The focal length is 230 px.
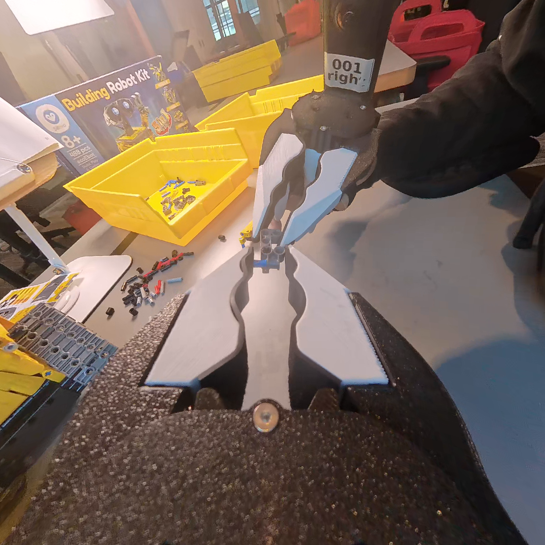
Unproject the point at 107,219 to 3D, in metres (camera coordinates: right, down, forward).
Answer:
(-0.346, -0.111, 0.480)

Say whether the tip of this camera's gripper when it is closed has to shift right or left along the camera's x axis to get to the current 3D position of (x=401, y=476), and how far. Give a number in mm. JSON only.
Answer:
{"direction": "right", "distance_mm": 25}

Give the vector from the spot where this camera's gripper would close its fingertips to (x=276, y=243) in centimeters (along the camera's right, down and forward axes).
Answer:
(0.3, -0.7, 1.2)

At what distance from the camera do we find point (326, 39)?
16.9 centimetres

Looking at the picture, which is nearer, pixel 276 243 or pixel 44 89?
pixel 276 243

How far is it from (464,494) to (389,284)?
0.204 m

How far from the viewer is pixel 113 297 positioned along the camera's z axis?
1.098ft

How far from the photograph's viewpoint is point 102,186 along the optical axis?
47.9 centimetres

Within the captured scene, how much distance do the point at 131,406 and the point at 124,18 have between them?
795 mm

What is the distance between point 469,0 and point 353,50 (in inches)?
48.84

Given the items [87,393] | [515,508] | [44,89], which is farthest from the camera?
[44,89]

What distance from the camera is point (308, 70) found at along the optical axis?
0.786 metres

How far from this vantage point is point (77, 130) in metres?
0.462

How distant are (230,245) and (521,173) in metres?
0.387

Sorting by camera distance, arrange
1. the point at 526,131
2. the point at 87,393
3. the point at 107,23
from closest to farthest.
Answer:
the point at 87,393, the point at 526,131, the point at 107,23

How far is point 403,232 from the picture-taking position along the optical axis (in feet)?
0.887

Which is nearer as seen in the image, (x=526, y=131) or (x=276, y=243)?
(x=276, y=243)

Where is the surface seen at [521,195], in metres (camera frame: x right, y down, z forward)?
(0.283, -0.088, 0.261)

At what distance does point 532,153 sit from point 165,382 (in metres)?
0.454

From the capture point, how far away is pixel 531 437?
136mm

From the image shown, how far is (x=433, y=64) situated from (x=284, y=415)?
1019 millimetres

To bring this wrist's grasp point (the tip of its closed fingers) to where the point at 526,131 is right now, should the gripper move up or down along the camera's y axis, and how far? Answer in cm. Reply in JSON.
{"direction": "up", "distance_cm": 14.2}

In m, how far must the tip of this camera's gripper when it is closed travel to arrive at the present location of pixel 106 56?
0.665

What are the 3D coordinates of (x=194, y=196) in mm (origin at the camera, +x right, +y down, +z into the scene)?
(-162, -157, 473)

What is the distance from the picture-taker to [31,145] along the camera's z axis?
305 millimetres

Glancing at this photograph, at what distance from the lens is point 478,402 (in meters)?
0.153

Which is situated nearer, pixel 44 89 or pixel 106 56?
pixel 44 89
